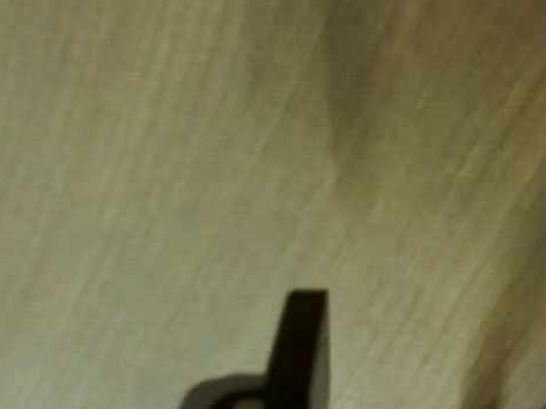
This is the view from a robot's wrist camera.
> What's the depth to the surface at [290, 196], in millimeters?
about 184 mm
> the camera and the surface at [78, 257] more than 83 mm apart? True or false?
true
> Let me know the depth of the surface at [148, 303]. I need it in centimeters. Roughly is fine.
about 20 cm
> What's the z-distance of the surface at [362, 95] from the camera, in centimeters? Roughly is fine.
about 17 cm
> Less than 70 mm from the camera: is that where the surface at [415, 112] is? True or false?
false
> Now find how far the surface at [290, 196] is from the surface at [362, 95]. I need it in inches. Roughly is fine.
about 1 in
